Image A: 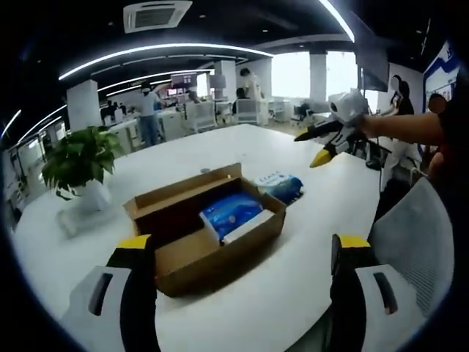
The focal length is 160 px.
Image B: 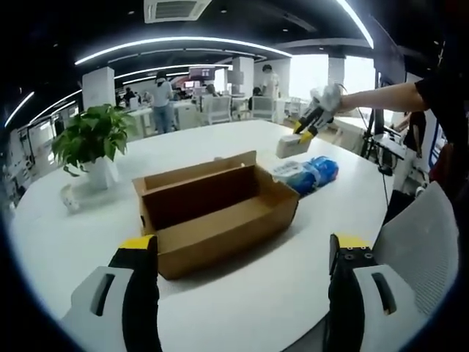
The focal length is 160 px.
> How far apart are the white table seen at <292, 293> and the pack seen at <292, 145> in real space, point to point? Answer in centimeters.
Roughly 36.5 cm.
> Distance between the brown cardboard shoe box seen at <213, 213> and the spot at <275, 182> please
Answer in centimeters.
Roughly 16.3 cm.
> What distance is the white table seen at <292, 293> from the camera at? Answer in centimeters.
Roughly 18.9 cm.
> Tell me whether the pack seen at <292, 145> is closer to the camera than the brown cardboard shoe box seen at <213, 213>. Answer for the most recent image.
No.
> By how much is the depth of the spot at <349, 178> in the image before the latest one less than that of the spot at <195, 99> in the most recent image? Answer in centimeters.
273.2 cm.
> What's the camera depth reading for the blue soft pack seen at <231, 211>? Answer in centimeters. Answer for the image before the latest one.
Roughly 33.0 cm.
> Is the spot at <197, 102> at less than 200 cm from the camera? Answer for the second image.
No.
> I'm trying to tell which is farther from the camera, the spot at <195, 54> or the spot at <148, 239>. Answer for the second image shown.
The spot at <195, 54>.
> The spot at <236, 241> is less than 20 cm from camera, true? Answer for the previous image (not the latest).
No.
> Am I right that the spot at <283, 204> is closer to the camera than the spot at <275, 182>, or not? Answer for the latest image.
Yes.
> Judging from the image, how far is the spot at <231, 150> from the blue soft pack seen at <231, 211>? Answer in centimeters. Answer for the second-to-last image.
Roughly 51.6 cm.
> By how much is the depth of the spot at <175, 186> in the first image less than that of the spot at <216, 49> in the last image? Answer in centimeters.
395.1 cm.
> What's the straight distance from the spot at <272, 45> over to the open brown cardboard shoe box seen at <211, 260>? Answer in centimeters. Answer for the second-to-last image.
Roughly 591.3 cm.
